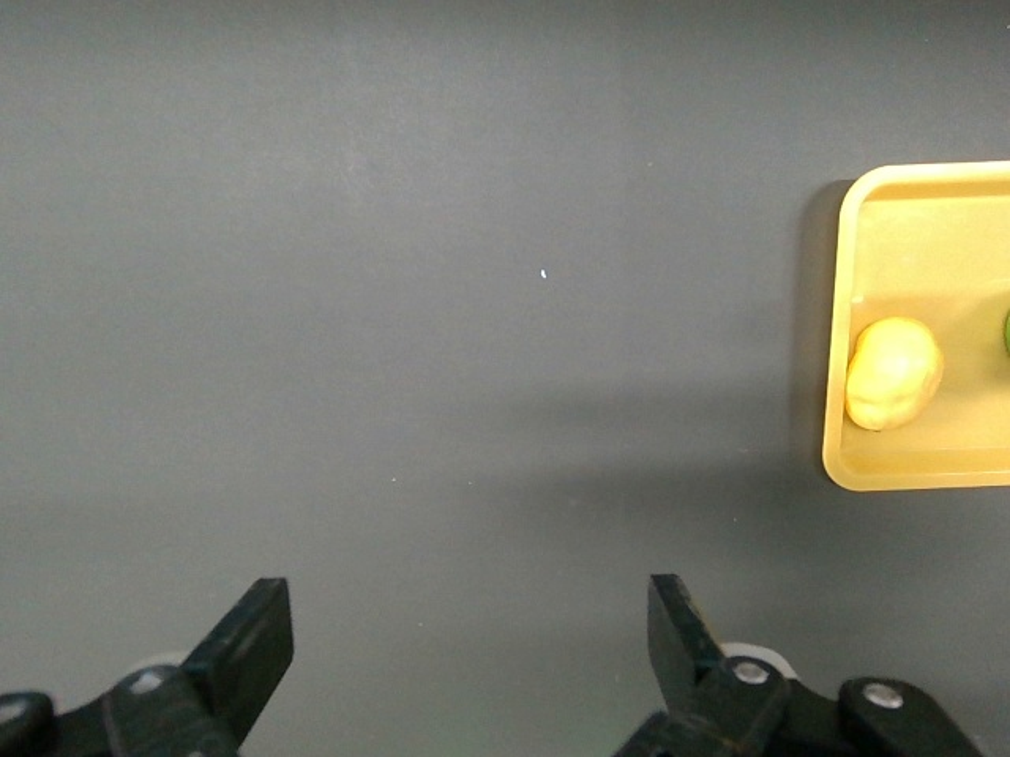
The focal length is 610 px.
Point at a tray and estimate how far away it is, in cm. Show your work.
Pixel: (923, 229)
Endpoints: (916, 166), (916, 488)
Apparent size = 488 - 166 = 322 px
Real size ≈ 26.1 cm
Depth = focal length · real size / apparent size = 610 · 26.1 / 322 = 49.4 cm
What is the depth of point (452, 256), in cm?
49.9
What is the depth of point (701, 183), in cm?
48.7
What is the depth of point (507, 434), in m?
0.53
